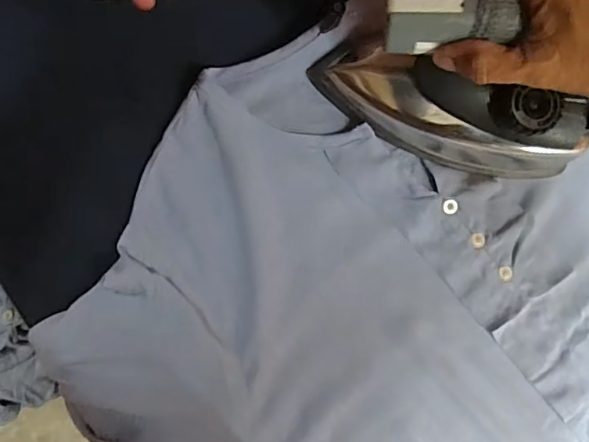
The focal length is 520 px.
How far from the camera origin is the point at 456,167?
378 mm

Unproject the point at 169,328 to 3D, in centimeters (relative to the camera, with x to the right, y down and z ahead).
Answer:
(-8.0, 6.8, 33.4)

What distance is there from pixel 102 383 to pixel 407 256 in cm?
21.8

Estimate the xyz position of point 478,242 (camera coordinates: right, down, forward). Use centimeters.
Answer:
(13.2, 1.5, 38.1)

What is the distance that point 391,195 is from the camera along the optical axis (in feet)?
1.21

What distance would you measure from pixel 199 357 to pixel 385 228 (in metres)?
0.15

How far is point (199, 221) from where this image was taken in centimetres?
34.2

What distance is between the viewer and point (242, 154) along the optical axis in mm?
344

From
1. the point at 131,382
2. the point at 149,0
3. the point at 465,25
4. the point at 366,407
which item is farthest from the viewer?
the point at 366,407

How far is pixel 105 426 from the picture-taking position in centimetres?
33.5

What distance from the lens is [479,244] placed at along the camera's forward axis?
0.38 metres

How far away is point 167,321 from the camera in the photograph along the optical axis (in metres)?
0.33

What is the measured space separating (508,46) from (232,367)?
0.25 meters

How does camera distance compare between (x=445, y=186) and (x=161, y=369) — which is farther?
(x=445, y=186)

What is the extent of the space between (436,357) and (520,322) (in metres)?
0.07

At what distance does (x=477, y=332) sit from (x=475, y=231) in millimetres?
71

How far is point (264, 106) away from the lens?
0.35 meters

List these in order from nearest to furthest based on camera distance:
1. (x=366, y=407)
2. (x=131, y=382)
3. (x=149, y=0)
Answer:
1. (x=149, y=0)
2. (x=131, y=382)
3. (x=366, y=407)

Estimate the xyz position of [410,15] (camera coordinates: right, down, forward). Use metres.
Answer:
(0.056, -0.100, 0.252)

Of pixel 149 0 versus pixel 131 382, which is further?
pixel 131 382

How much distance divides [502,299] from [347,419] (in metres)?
0.14

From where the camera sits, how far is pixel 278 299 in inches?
13.84
